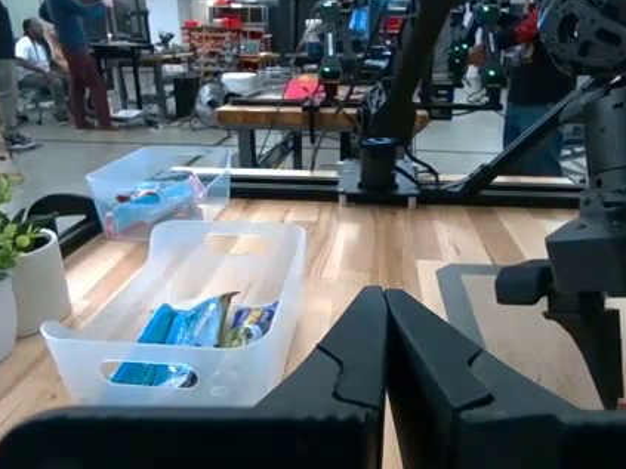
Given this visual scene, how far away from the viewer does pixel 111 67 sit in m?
4.595

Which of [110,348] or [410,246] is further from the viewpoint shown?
[410,246]

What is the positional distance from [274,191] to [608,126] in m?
0.555

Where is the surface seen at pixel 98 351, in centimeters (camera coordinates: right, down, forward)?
(-12.0, 6.5, 27.7)

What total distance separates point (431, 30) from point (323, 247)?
0.955ft

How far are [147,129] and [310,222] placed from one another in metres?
4.405

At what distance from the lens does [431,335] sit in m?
0.078

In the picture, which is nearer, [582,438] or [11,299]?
[582,438]

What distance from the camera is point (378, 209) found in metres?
0.722

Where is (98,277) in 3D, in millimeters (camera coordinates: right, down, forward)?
(-231, 46, 535)

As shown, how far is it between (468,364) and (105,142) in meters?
4.605

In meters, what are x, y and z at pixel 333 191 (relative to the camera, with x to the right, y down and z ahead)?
(0.034, -0.067, 0.751)

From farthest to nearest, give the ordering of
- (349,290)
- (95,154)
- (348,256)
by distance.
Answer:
(95,154) > (348,256) > (349,290)

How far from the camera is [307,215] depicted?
70.0 cm

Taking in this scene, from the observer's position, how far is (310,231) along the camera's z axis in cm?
64.6

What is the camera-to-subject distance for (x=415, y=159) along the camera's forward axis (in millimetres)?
771

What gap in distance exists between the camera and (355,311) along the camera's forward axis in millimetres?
90

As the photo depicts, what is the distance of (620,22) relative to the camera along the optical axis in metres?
0.262

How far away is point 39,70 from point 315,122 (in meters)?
3.618

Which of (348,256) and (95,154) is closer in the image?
(348,256)

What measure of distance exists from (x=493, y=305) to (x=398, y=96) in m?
0.325

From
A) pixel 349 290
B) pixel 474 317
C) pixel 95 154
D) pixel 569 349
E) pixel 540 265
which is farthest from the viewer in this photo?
pixel 95 154

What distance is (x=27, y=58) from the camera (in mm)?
4206
